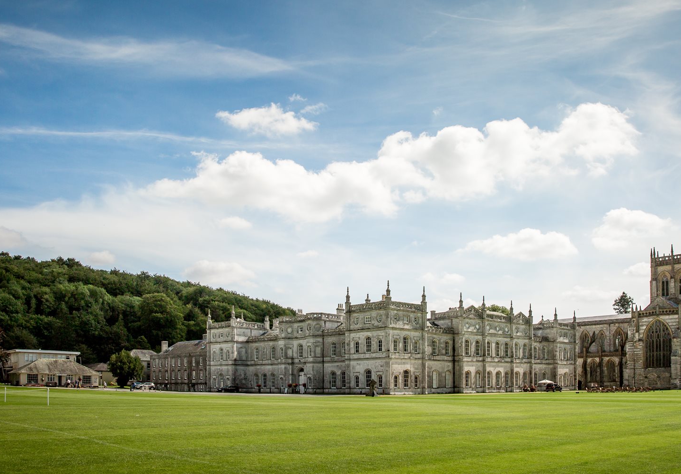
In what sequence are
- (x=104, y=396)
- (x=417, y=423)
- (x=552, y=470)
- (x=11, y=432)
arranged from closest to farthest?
(x=552, y=470), (x=11, y=432), (x=417, y=423), (x=104, y=396)

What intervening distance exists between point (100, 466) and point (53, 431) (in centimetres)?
764

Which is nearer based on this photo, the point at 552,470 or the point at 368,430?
the point at 552,470

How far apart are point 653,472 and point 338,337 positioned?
217 ft

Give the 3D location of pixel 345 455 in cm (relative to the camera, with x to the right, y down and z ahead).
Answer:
(14, 538, 1642)

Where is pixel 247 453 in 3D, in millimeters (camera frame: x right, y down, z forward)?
(-2279, 5368, 16630)

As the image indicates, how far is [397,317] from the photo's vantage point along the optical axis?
7433 cm

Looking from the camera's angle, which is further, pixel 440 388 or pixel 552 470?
pixel 440 388

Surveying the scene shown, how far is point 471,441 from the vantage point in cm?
1927

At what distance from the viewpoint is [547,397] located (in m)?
54.6

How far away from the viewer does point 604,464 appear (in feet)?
50.4

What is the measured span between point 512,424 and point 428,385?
175 ft

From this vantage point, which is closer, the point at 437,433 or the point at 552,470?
the point at 552,470

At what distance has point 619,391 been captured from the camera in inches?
2908

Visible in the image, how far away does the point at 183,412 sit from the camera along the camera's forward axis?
30664 millimetres

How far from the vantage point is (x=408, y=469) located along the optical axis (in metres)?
14.6

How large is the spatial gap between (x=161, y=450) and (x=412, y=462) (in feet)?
21.1

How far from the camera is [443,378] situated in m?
79.9

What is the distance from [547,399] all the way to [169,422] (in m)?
31.4

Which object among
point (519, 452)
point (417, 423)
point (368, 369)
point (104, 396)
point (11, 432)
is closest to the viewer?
point (519, 452)

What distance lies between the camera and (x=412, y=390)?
74615mm

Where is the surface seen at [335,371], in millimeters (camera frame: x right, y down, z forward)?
(-553, 16068, 79206)

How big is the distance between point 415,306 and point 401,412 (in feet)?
151
